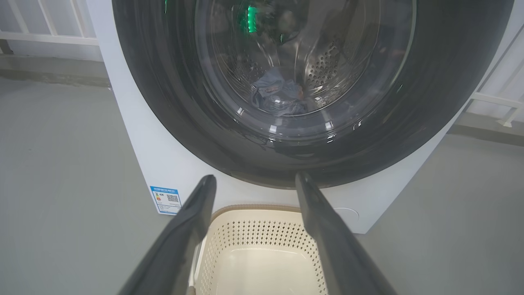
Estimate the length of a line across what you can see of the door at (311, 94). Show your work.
Real span ~ 45.5 cm
Edge pixels: (142, 94), (468, 94)
Apparent span = 468 - 142 = 326 px
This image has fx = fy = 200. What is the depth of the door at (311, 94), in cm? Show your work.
Depth = focal length * real span / apparent span = 200 * 45.5 / 326 = 27.9 cm
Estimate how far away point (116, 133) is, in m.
0.732
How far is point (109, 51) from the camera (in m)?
0.282
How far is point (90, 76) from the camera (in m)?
0.914
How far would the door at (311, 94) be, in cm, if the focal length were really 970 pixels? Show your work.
Depth = focal length * real span / apparent span = 970 * 45.5 / 326 = 135.4 cm
